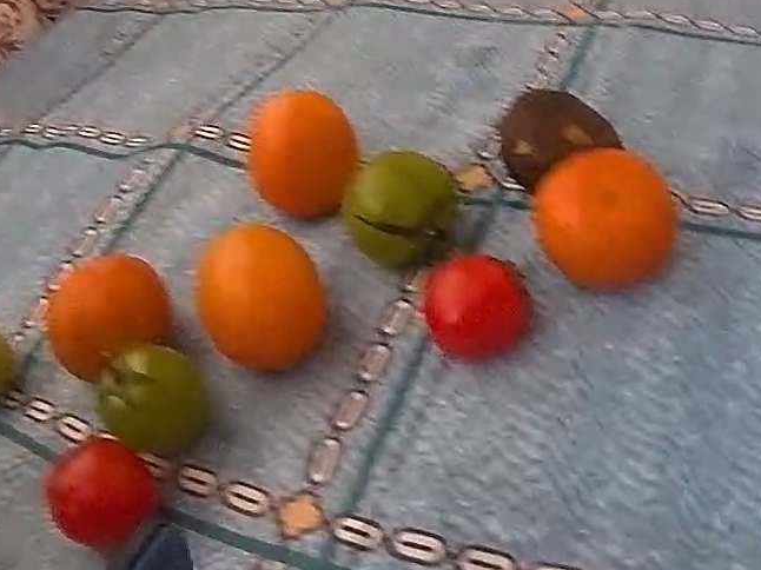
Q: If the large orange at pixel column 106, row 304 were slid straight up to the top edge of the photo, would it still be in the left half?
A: yes
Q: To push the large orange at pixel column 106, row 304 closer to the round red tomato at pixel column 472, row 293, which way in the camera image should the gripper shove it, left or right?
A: right
